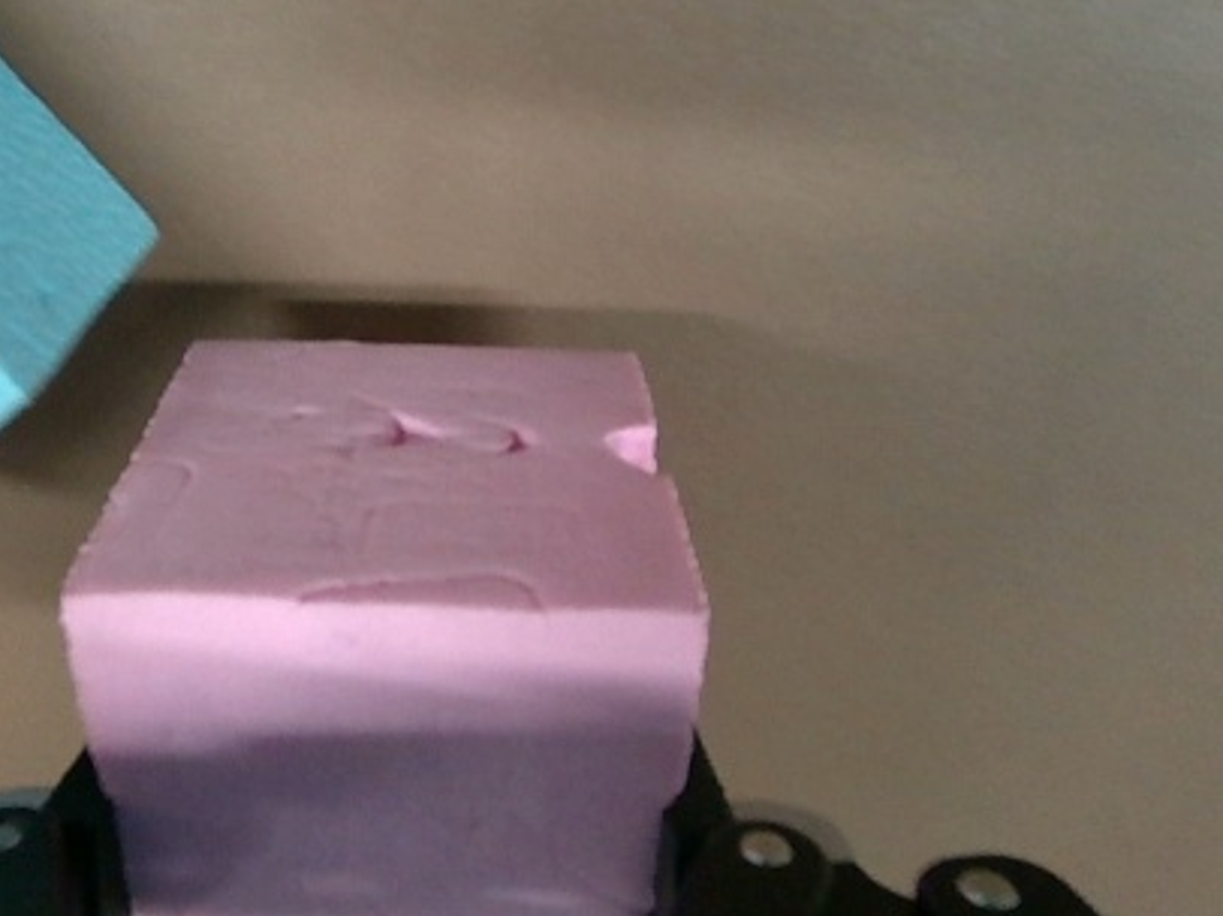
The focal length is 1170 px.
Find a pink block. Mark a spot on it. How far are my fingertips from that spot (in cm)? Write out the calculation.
Where the fingertips would meet: at (406, 767), depth ≈ 16.4 cm
Pink block: at (387, 598), depth ≈ 11.4 cm
Ahead = object depth - fingertip depth = 11.4 - 16.4 = -5.0 cm
Right of the fingertips ≈ 0.1 cm
Down from the fingertips ≈ -3.6 cm
Straight-line distance = √(ahead² + right² + down²) = √((-5.0)² + 0.1² + (-3.6)²) = 6.2 cm
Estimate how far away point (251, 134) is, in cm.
17.7
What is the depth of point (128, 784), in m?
0.121
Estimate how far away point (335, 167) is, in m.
0.180
